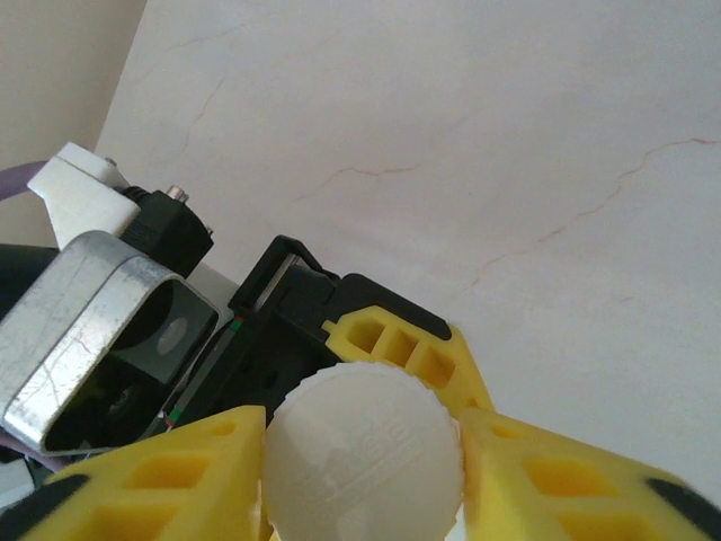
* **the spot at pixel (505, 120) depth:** 33 cm
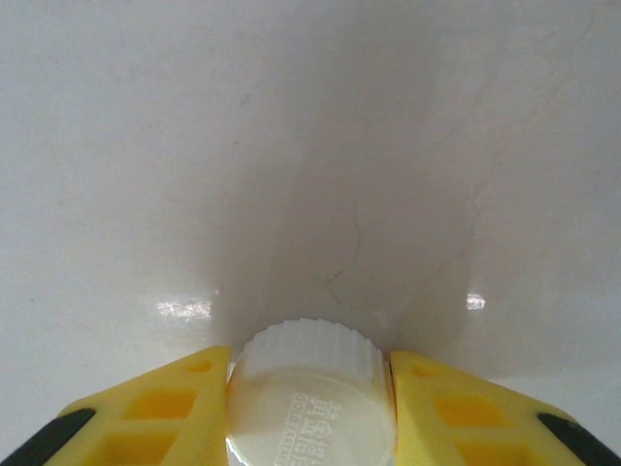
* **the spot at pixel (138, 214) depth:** 8 cm
